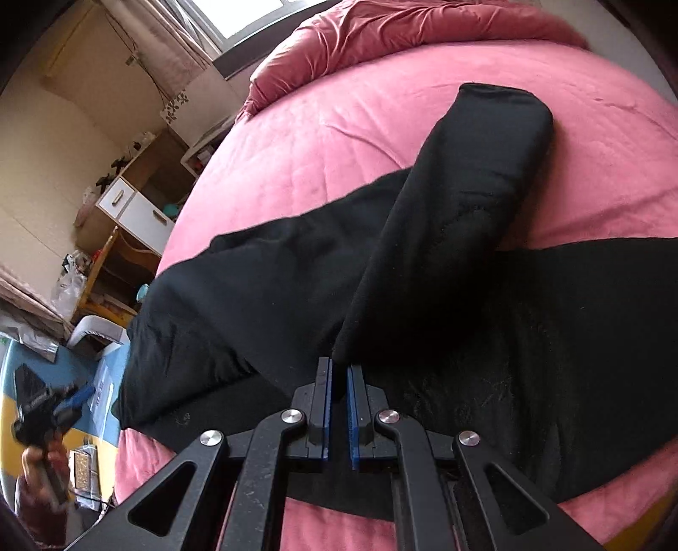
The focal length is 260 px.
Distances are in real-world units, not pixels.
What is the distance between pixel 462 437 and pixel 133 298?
5.989 feet

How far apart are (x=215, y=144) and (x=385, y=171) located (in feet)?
5.84

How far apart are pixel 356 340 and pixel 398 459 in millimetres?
76

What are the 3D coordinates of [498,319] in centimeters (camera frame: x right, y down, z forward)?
(10.6, 1.6, 14.8)

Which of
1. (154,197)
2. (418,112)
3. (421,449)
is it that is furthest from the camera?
(154,197)

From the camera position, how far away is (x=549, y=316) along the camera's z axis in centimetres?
12.8

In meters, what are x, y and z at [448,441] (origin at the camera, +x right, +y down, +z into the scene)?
(0.036, 0.047, 0.069)

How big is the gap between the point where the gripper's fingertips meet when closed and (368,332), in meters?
0.02

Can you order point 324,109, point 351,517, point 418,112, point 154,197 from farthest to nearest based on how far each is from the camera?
1. point 154,197
2. point 324,109
3. point 418,112
4. point 351,517

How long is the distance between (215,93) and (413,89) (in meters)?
1.61

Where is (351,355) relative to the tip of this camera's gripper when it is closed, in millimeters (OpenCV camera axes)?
(7, -5, 6)

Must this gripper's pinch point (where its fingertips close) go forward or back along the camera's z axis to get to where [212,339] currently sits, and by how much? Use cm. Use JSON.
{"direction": "forward", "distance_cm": 9.7}

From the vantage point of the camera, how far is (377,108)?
14.41 inches

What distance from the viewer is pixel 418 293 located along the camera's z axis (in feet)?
0.44

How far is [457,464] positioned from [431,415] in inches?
3.27

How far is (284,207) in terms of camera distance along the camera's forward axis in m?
0.31

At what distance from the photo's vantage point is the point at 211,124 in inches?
56.34

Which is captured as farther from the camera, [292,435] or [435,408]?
[435,408]

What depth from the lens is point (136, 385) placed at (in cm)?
26.5

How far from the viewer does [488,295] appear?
15.4cm

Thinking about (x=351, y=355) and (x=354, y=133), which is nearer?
(x=351, y=355)

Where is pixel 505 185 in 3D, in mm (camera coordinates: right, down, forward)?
(115, -75, 139)

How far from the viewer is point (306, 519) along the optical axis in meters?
0.14

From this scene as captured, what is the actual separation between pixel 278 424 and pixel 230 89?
1.94 m

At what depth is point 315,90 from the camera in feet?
2.06

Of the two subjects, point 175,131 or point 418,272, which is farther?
point 175,131

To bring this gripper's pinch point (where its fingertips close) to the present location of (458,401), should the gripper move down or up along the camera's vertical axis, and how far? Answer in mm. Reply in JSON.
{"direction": "down", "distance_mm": 27}
